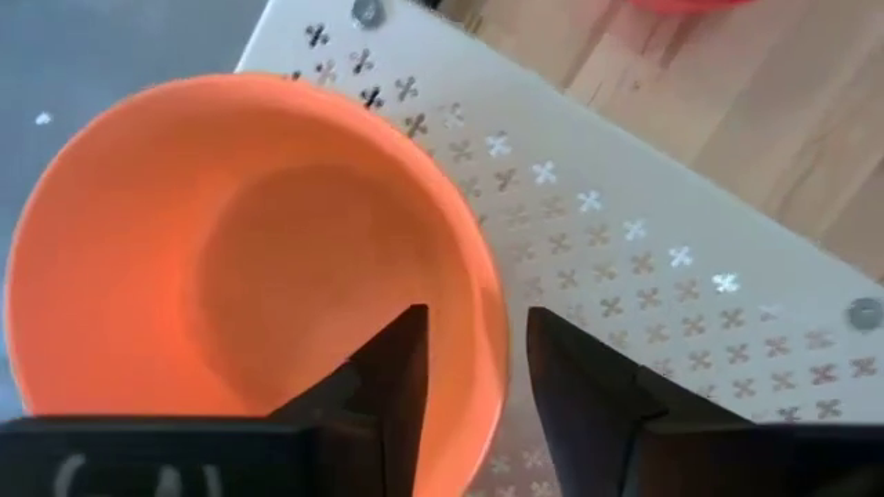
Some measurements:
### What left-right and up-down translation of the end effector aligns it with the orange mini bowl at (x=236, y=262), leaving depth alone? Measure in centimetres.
8.0 cm left, 0.1 cm up

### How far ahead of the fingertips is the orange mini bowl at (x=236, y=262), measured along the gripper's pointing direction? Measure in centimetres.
approx. 4.2 cm

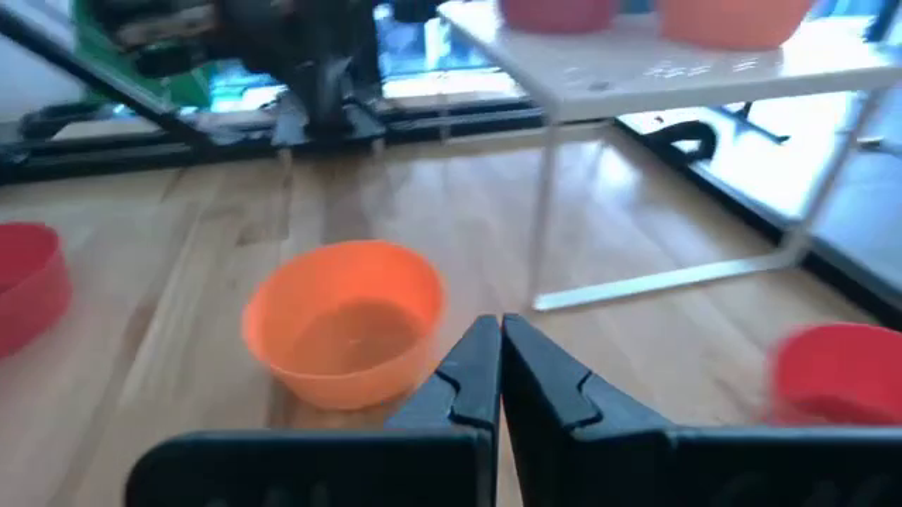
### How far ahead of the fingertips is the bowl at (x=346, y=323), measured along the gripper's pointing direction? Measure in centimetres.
approx. 18.7 cm

